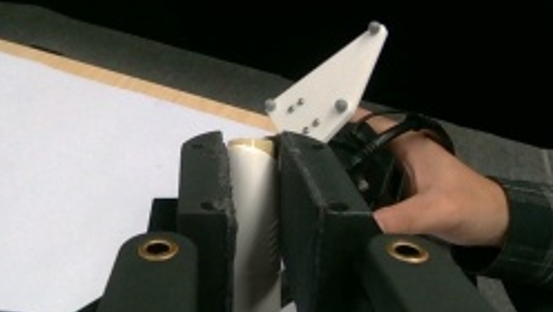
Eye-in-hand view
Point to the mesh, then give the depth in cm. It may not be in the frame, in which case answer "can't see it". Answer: can't see it
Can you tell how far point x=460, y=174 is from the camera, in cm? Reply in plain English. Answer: 32.8 centimeters.
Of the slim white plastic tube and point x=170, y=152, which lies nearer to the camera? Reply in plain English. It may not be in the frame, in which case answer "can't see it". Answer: The slim white plastic tube is closer.
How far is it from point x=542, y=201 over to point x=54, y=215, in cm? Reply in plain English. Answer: Just about 34.2 centimeters.
